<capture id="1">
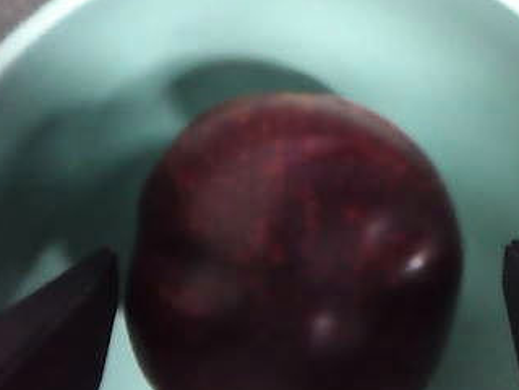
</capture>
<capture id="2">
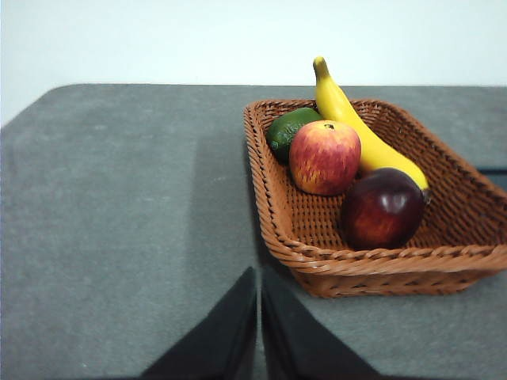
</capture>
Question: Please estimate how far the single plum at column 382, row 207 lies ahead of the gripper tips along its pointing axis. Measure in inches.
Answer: 5.5 inches

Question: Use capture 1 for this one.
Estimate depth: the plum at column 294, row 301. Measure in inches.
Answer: 4.1 inches

